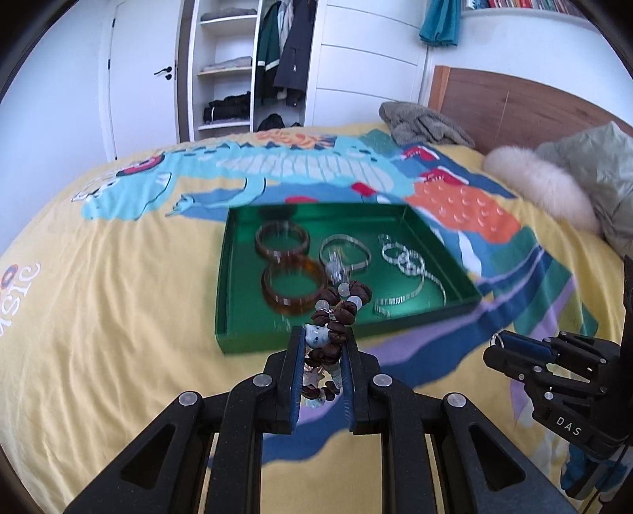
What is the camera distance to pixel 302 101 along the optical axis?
1.324 metres

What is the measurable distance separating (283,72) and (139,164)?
98.1 centimetres

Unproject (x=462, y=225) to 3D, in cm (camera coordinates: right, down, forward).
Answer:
(26.2, -8.1, 39.6)

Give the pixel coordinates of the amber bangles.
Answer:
(293, 289)

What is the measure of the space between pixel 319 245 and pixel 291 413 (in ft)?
0.940

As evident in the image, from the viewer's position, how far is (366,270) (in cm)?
31.4

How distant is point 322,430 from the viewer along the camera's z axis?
0.166 meters

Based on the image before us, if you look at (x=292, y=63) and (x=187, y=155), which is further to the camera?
(x=292, y=63)

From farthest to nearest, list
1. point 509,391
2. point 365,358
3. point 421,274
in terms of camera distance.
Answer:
point 421,274
point 509,391
point 365,358

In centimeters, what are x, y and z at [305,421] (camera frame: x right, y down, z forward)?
(-1.3, 12.4, 17.1)

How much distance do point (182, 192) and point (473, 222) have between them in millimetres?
593

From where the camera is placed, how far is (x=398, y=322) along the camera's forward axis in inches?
9.08

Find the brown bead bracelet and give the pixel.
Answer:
(340, 305)

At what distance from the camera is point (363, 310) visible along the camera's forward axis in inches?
10.37

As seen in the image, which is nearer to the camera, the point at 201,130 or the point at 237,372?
the point at 237,372

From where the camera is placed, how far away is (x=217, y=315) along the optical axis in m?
0.201

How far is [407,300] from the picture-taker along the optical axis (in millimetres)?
281

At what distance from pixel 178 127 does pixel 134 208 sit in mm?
1582

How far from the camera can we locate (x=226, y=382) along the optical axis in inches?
7.42
